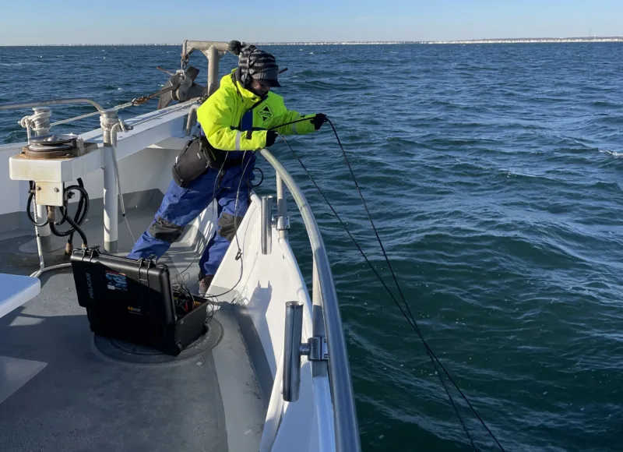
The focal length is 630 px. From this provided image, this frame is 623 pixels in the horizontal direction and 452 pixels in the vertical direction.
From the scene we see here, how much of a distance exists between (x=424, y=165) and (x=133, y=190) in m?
6.85

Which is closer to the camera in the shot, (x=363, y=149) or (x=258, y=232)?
(x=258, y=232)

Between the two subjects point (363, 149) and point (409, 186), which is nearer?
point (409, 186)

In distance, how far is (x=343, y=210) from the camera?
334 inches

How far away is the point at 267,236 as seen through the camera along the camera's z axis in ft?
10.4

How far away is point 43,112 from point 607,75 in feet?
123

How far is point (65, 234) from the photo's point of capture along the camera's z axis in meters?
3.87

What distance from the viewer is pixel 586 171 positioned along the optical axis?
10961 millimetres

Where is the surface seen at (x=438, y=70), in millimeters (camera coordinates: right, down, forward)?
(8135, -9987, 40812)

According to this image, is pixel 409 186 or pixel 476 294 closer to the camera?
pixel 476 294

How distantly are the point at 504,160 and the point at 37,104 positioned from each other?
30.3 ft

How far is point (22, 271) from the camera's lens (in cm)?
403

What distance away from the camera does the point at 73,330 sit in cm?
323

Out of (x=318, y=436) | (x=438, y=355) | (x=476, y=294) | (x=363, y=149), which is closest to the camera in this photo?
(x=318, y=436)

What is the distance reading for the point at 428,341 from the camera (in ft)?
17.0

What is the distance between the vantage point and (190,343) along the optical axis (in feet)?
10.1

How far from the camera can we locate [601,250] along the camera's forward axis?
24.1 ft

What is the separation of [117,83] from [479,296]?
2381 centimetres

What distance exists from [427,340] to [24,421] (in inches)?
136

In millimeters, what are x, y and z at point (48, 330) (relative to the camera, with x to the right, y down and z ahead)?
(-1330, 530, 3213)

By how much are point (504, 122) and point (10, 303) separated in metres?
15.4

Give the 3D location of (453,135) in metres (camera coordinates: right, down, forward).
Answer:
(3.14, -1.98, 14.01)

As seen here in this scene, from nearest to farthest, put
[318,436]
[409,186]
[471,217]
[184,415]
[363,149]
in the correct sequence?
[318,436] < [184,415] < [471,217] < [409,186] < [363,149]
